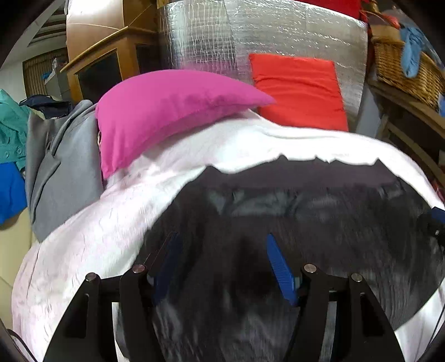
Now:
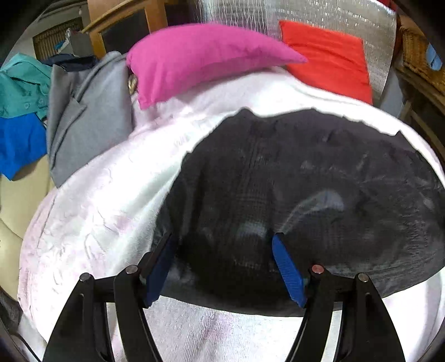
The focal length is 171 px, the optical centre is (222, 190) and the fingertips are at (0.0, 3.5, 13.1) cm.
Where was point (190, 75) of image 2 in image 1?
[150, 137]
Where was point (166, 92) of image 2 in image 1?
[126, 158]
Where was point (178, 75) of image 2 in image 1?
[138, 138]
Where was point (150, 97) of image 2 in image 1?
[112, 164]
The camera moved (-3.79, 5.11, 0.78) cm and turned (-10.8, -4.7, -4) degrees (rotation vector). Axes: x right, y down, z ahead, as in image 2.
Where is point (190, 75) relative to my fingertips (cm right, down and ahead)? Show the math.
In image 1: (150, 137)
Lens distortion: large, but it mostly cancels out here
Corrected for the turn = (150, 137) rotated by (10.8, 4.7, 4) degrees = (166, 97)
Disparity in x = 166 − 190 = -24 px
Pixels from centre = 166 − 222 = -56 px
Depth = (focal length × move right − pixels from centre × move ahead) / disparity = (171 × (-3.79) − (-56) × 0.78) / (-24) = (-648.09 − (-43.68)) / (-24) = -604.41 / (-24) = 25.2 cm
Right of the camera ≈ -5.7 cm
Down from the camera ≈ -20.6 cm
Offset = (right, down, depth) − fingertips = (-5.7, -20.6, 25.2) − (0.0, 3.5, 13.1) = (-5.7, -24.1, 12.1) cm
Between the fingers? no
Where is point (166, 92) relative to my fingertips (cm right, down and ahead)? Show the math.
In image 1: (126, 158)
Lens distortion: too large to triangulate
Estimated depth ≈ 24.9 cm
Right of the camera ≈ -9.7 cm
Down from the camera ≈ -17.1 cm
Offset = (right, down, depth) − fingertips = (-9.7, -17.1, 24.9) − (0.0, 3.5, 13.1) = (-9.7, -20.6, 11.8) cm
Between the fingers? no
